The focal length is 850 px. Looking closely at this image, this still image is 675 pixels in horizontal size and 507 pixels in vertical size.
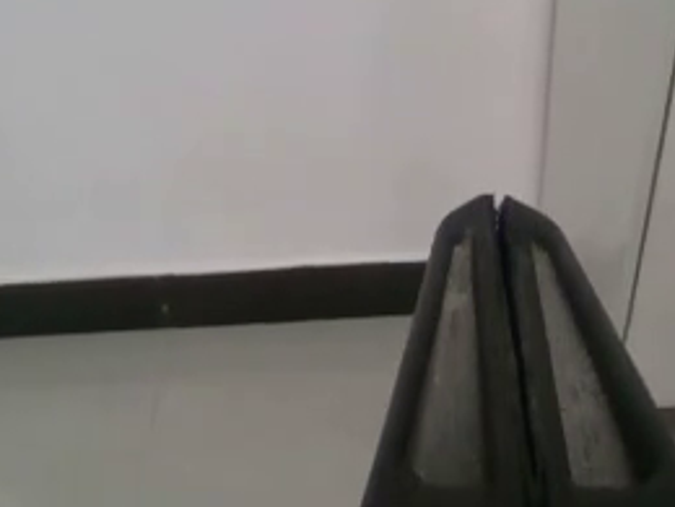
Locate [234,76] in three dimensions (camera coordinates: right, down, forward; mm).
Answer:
(-71, -125, 610)

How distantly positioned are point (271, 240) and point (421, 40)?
0.20m

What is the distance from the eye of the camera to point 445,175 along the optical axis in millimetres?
659

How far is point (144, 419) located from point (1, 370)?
0.14 meters

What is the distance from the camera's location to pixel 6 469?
0.66 m

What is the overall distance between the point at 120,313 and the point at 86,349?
0.159ft

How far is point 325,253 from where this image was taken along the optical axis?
0.70 m

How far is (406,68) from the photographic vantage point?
0.61m

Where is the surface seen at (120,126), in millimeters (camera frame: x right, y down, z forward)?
(-156, -93, 633)

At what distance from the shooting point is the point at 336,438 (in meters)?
0.66

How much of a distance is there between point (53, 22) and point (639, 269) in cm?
41.6

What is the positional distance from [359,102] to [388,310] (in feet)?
0.63

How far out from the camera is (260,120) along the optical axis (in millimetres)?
630

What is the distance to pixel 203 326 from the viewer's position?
0.72 metres

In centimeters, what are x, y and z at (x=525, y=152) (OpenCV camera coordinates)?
(14.7, -7.9, 64.6)

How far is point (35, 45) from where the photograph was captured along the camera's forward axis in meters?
0.60

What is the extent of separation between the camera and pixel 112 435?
0.67 metres

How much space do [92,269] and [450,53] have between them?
337mm
